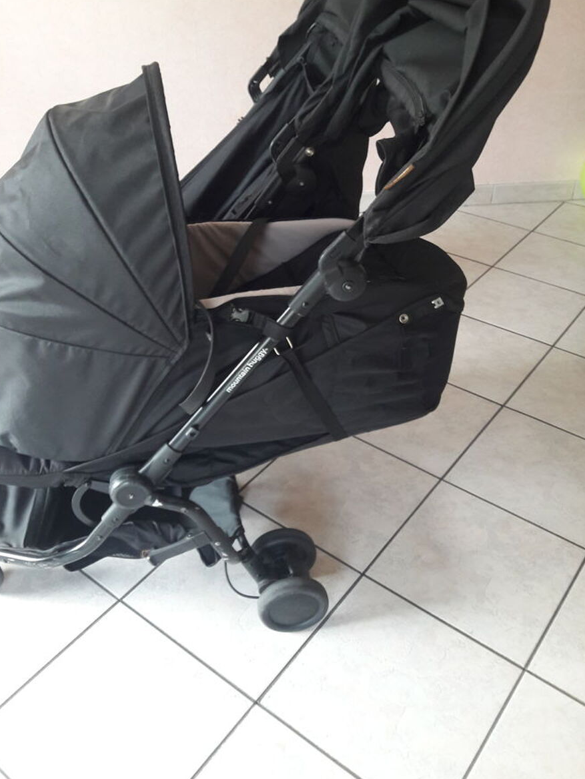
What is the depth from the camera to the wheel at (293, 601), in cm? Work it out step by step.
Opposite edges: (257, 604), (328, 604)
Physical size across the view ≈ 12.9 cm
Size in the image = 328 - 257 = 71 px
Focal length ≈ 720 px
Depth = focal length × physical size / size in the image = 720 × 12.9 / 71 = 130.8 cm
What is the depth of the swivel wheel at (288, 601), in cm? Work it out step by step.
Opposite edges: (257, 604), (328, 604)
Physical size across the view ≈ 12.8 cm
Size in the image = 328 - 257 = 71 px
Depth = focal length × physical size / size in the image = 720 × 12.8 / 71 = 129.8 cm
